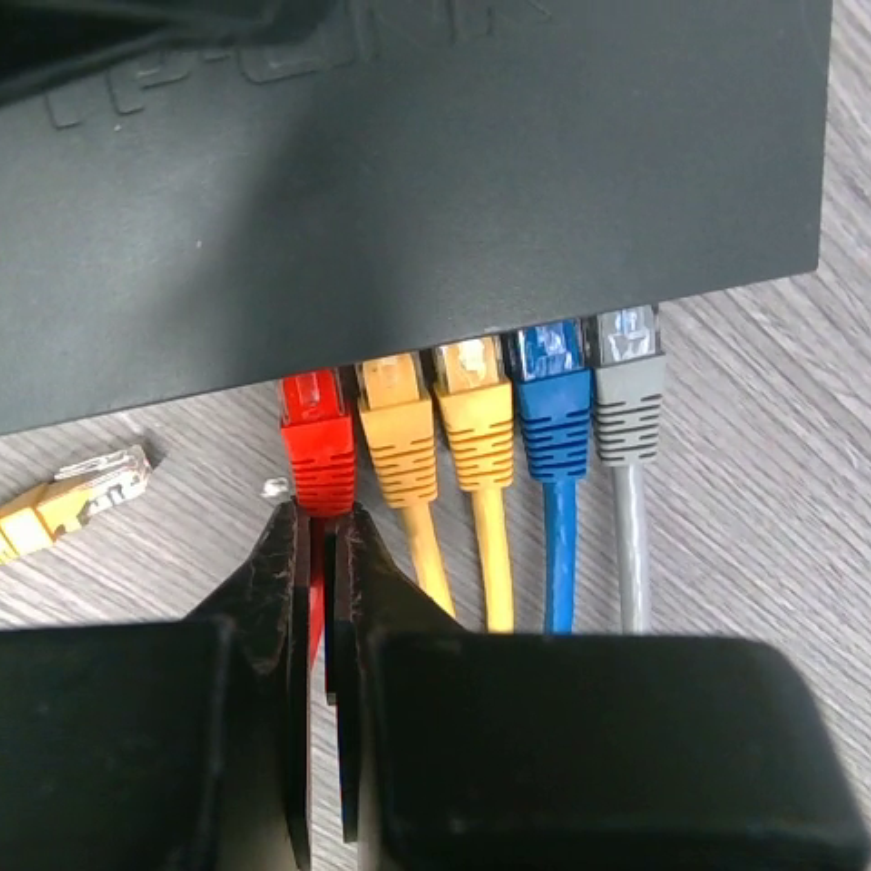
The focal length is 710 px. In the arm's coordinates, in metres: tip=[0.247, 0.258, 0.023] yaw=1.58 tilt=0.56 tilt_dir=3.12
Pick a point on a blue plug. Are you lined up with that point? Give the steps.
Blue plug: at (552, 409)
Going straight down, the gripper lands at: (328, 520)
Gap right in the image ≈ 0.040 m
Gap up in the image ≈ 0.028 m
Image right, in the arm's axes = (cos(yaw), sin(yaw)) = (cos(1.58), sin(1.58)) = (-0.009, 1.000)
Image up, in the arm's axes = (-sin(yaw), cos(yaw)) = (-1.000, -0.009)
Move = gap right × image right + gap up × image up = 0.040 × (-0.009, 1.000) + 0.028 × (-1.000, -0.009) = (-0.028, 0.040) m
New position = tip + move = (0.247, 0.258) + (-0.028, 0.040) = (0.219, 0.298) m
Distance to move = √((-0.028)² + 0.040²) = 0.049 m
Lined up (within 0.02 m)? 0.049 ≥ 0.02, so no
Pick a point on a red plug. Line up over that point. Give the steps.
Red plug: at (318, 436)
Going straight down, the gripper lands at: (328, 520)
Gap right in the image ≈ -0.002 m
Gap up in the image ≈ 0.023 m
Image right, in the arm's axes = (cos(yaw), sin(yaw)) = (cos(1.58), sin(1.58)) = (-0.009, 1.000)
Image up, in the arm's axes = (-sin(yaw), cos(yaw)) = (-1.000, -0.009)
Move = gap right × image right + gap up × image up = -0.002 × (-0.009, 1.000) + 0.023 × (-1.000, -0.009) = (-0.023, -0.002) m
New position = tip + move = (0.247, 0.258) + (-0.023, -0.002) = (0.224, 0.256) m
Distance to move = √((-0.023)² + (-0.002)²) = 0.023 m
Lined up before moving (within 0.02 m)? 0.023 ≥ 0.02, so no
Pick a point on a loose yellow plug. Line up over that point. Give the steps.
Loose yellow plug: at (104, 481)
Going straight down, the gripper lands at: (328, 520)
Gap right in the image ≈ -0.045 m
Gap up in the image ≈ 0.009 m
Image right, in the arm's axes = (cos(yaw), sin(yaw)) = (cos(1.58), sin(1.58)) = (-0.009, 1.000)
Image up, in the arm's axes = (-sin(yaw), cos(yaw)) = (-1.000, -0.009)
Move = gap right × image right + gap up × image up = -0.045 × (-0.009, 1.000) + 0.009 × (-1.000, -0.009) = (-0.009, -0.045) m
New position = tip + move = (0.247, 0.258) + (-0.009, -0.045) = (0.238, 0.213) m
Distance to move = √((-0.009)² + (-0.045)²) = 0.046 m
Lined up before moving (within 0.02 m)? 0.046 ≥ 0.02, so no
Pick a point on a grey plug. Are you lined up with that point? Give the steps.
Grey plug: at (628, 391)
Going straight down, the gripper lands at: (328, 520)
Gap right in the image ≈ 0.054 m
Gap up in the image ≈ 0.032 m
Image right, in the arm's axes = (cos(yaw), sin(yaw)) = (cos(1.58), sin(1.58)) = (-0.009, 1.000)
Image up, in the arm's axes = (-sin(yaw), cos(yaw)) = (-1.000, -0.009)
Move = gap right × image right + gap up × image up = 0.054 × (-0.009, 1.000) + 0.032 × (-1.000, -0.009) = (-0.032, 0.054) m
New position = tip + move = (0.247, 0.258) + (-0.032, 0.054) = (0.215, 0.312) m
Distance to move = √((-0.032)² + 0.054²) = 0.063 m
Lined up (within 0.02 m)? 0.063 ≥ 0.02, so no
